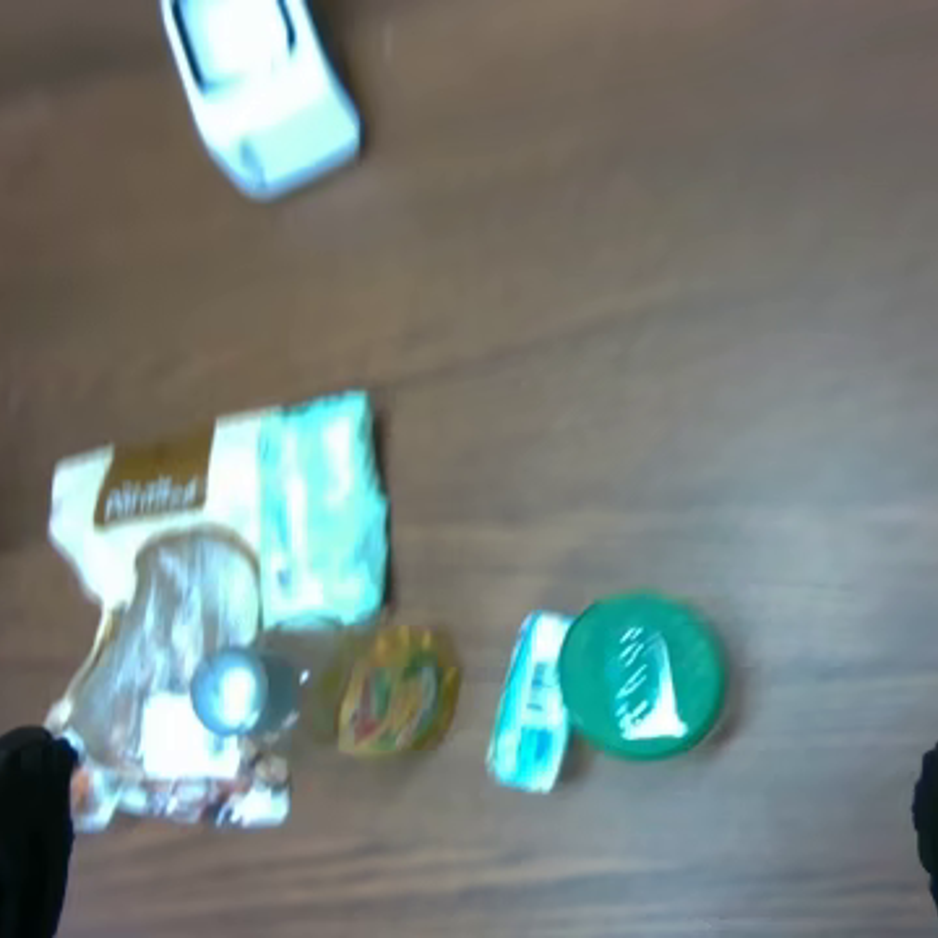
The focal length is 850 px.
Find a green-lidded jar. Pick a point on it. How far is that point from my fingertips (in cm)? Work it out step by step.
Where the fingertips would meet: pixel (512, 776), depth ≈ 9.5 cm
Green-lidded jar: pixel (644, 676), depth ≈ 32.9 cm
Forward = object depth − fingertip depth = 32.9 − 9.5 = 23.4 cm
Right of the fingertips ≈ 5.1 cm
Down from the fingertips ≈ 4.7 cm
Distance = √(forward² + right² + down²) = √(23.4² + 5.1² + 4.7²) = 24.4 cm
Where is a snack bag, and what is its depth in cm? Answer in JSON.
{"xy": [217, 522], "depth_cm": 48.3}
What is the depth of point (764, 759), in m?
0.384
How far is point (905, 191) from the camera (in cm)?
43.3
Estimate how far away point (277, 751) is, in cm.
46.0
